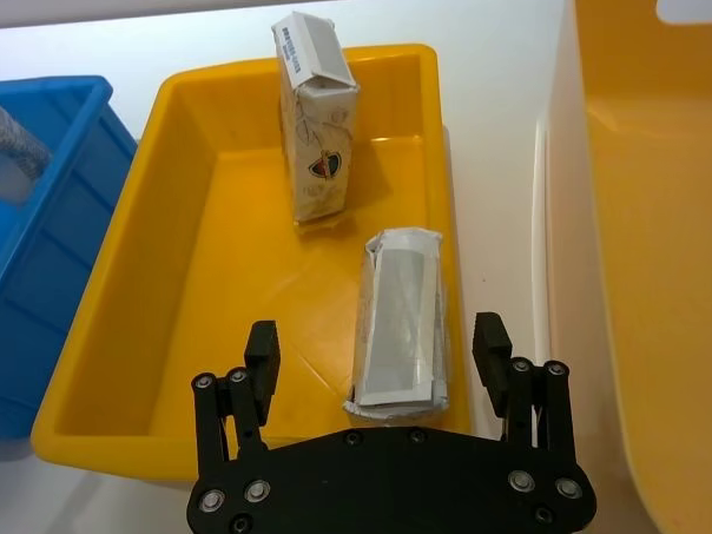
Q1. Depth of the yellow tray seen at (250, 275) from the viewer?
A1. roughly 0.293 m

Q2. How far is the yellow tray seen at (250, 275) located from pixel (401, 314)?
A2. roughly 0.163 m

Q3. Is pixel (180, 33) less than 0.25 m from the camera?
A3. nope

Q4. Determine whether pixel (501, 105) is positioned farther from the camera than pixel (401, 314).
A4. yep

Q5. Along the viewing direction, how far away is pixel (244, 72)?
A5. roughly 0.293 m

